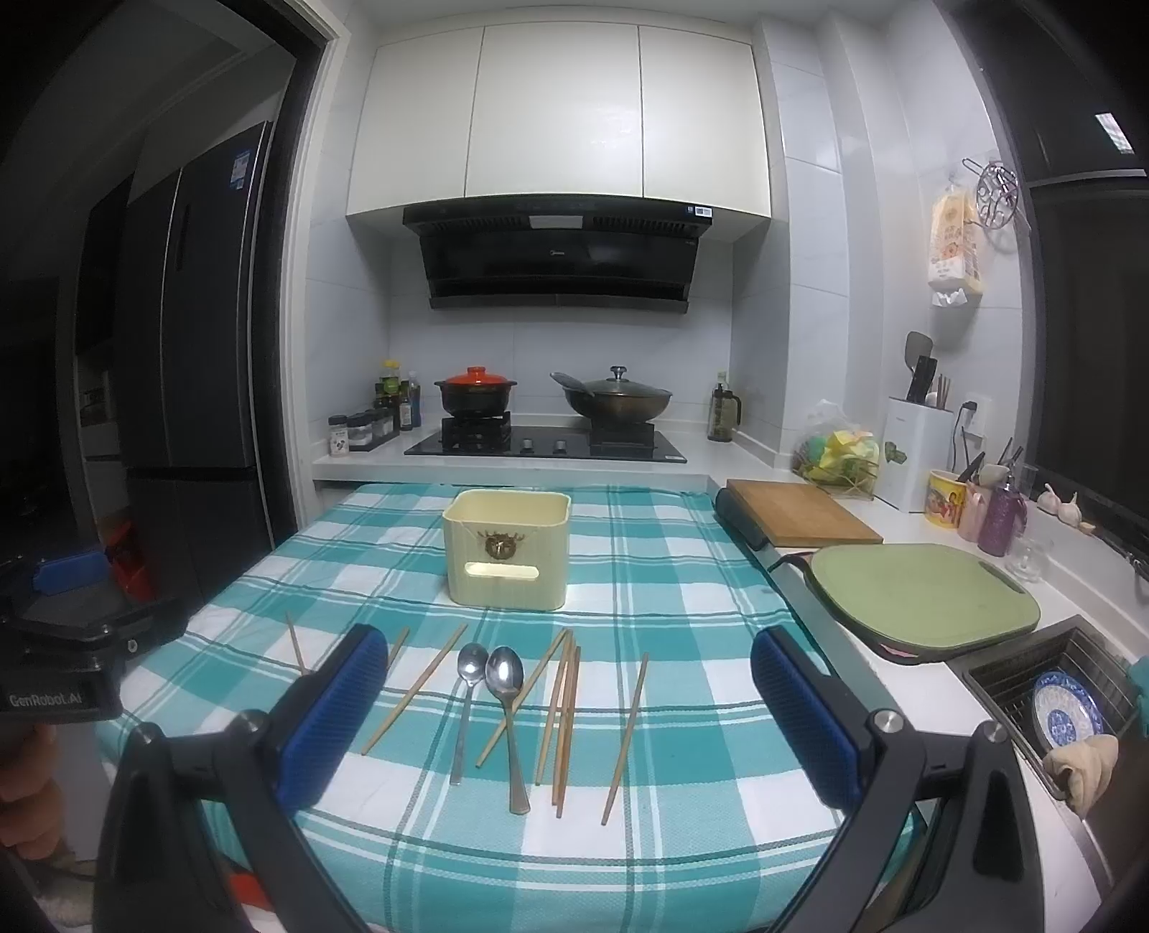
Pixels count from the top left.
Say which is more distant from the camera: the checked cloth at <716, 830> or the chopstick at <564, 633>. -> the chopstick
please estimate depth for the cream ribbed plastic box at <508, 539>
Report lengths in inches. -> ~21 inches
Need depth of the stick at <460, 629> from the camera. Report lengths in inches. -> ~20 inches
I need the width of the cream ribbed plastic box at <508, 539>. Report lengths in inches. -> ~6 inches
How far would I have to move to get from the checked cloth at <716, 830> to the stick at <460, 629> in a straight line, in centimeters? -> ~37 centimeters
